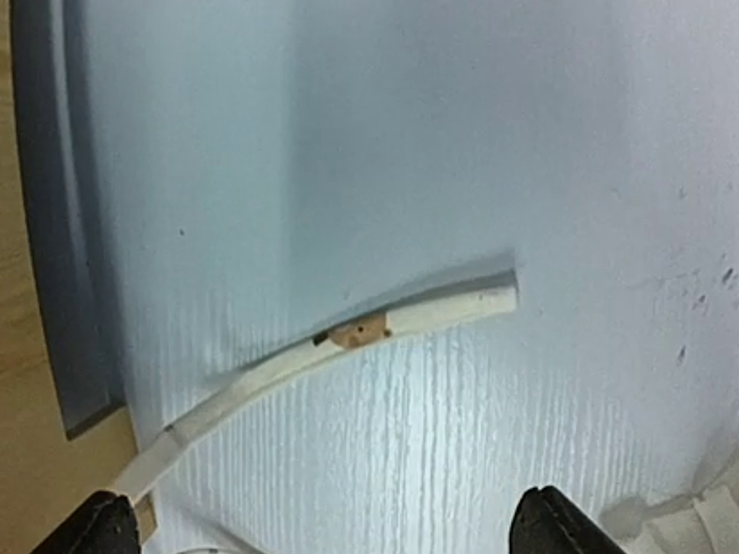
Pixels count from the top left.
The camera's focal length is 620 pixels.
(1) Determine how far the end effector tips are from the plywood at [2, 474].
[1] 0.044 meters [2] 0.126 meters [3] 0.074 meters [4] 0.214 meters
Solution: [2] 0.126 meters
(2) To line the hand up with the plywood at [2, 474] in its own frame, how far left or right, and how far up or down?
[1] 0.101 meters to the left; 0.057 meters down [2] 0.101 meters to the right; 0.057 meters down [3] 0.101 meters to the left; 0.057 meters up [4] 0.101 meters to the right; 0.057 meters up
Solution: [1] 0.101 meters to the left; 0.057 meters down
